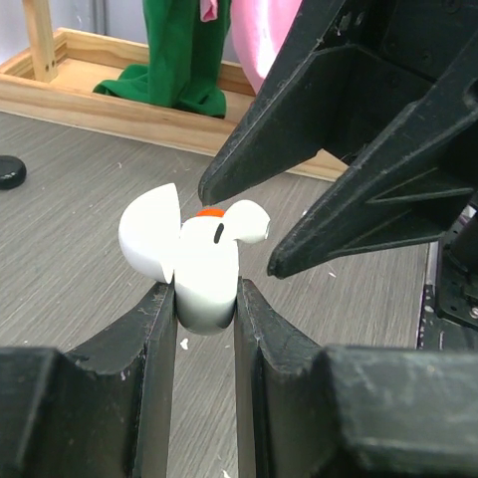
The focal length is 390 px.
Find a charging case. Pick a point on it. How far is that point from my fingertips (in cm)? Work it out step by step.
Where the fingertips would meet: pixel (202, 285), depth ≈ 14.9 cm
Charging case: pixel (206, 272), depth ≈ 12.0 cm
Ahead = object depth - fingertip depth = 12.0 - 14.9 = -2.9 cm
Right of the fingertips ≈ 0.2 cm
Down from the fingertips ≈ -0.7 cm
Total distance = √(ahead² + right² + down²) = √((-2.9)² + 0.2² + (-0.7)²) = 3.0 cm
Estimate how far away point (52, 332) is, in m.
0.327
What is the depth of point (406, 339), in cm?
37.4
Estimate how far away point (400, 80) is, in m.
0.150
